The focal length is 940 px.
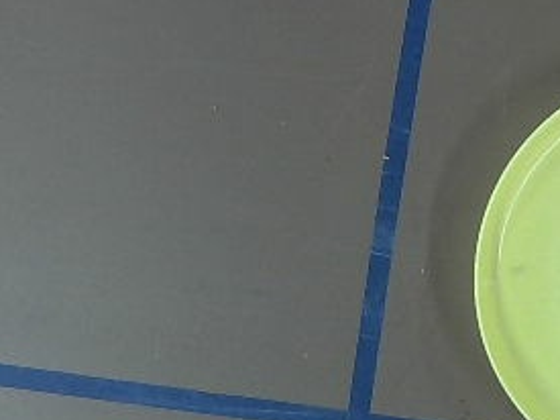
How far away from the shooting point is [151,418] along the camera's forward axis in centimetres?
43.3

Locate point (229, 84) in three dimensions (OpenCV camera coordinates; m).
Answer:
(-0.022, -0.055, 0.419)

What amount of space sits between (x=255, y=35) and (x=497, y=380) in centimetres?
18.8

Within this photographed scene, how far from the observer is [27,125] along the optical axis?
427 mm

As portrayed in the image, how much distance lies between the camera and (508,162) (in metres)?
0.413

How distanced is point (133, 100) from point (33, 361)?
0.404 feet

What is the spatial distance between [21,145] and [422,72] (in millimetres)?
179

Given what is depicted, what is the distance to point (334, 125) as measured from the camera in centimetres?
41.7

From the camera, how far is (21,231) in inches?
16.95

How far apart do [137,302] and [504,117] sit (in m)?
0.182

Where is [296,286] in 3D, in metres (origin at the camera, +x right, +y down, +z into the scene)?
(0.008, 0.034, 0.424)

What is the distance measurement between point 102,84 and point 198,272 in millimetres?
92

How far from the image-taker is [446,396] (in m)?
0.423

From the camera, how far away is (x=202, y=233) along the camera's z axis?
1.394 ft

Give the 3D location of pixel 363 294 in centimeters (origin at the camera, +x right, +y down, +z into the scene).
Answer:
(3.7, 3.8, 42.2)

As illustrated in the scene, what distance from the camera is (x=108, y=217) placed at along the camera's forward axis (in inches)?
16.83

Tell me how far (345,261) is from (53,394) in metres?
0.141

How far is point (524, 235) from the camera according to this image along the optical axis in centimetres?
41.0
